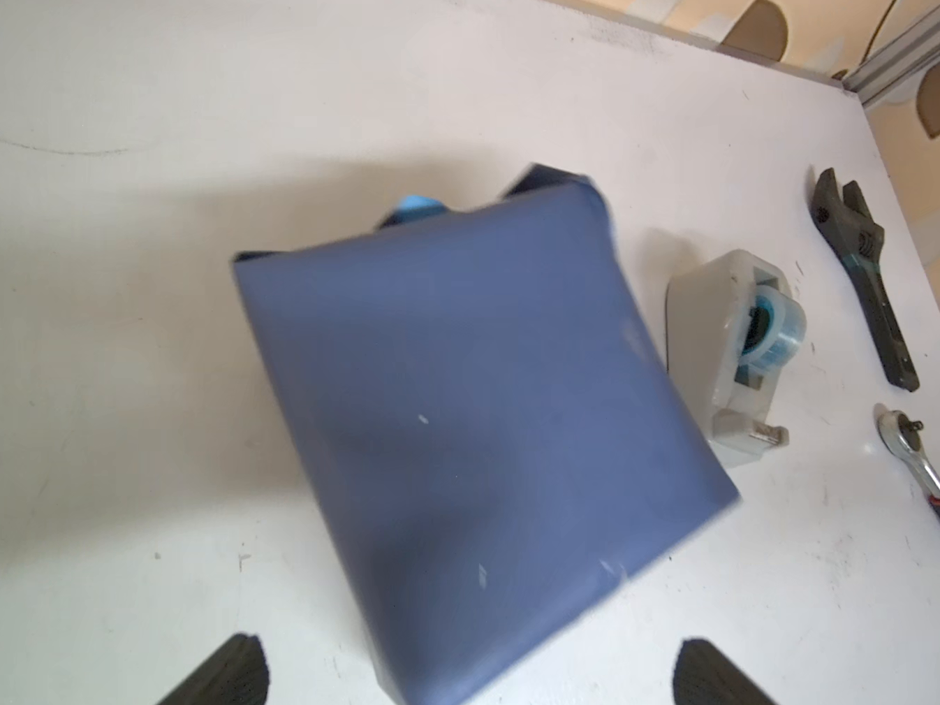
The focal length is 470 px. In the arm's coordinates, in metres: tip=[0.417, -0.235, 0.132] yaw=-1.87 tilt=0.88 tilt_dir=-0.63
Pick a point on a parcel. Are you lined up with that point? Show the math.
Parcel: at (457, 432)
Going straight down, the gripper lands at: (418, 649)
Error right in the image ~ 0.008 m
Error up in the image ~ 0.056 m
Image right, in the arm's axes = (cos(yaw), sin(yaw)) = (cos(-1.87), sin(-1.87)) = (-0.295, -0.956)
Image up, in the arm's axes = (-sin(yaw), cos(yaw)) = (0.956, -0.295)
Move = error right * image right + error up * image up = 0.008 * (-0.295, -0.956) + 0.056 * (0.956, -0.295) = (0.051, -0.024) m
Target = tip + move = (0.417, -0.235) + (0.051, -0.024) = (0.468, -0.259) m
Length of the move = sqrt(0.051**2 + (-0.024)**2) = 0.056 m
Lined up (within 0.02 m)? 0.056 >= 0.02, so no
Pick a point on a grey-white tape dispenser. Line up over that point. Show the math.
Grey-white tape dispenser: at (723, 346)
Going straight down, the gripper lands at: (418, 649)
Error right in the image ~ 0.187 m
Error up in the image ~ 0.135 m
Image right, in the arm's axes = (cos(yaw), sin(yaw)) = (cos(-1.87), sin(-1.87)) = (-0.295, -0.956)
Image up, in the arm's axes = (-sin(yaw), cos(yaw)) = (0.956, -0.295)
Move = error right * image right + error up * image up = 0.187 * (-0.295, -0.956) + 0.135 * (0.956, -0.295) = (0.074, -0.219) m
Target = tip + move = (0.417, -0.235) + (0.074, -0.219) = (0.491, -0.454) m
Length of the move = sqrt(0.074**2 + (-0.219)**2) = 0.231 m
Lined up before moving (within 0.02 m)? 0.231 >= 0.02, so no
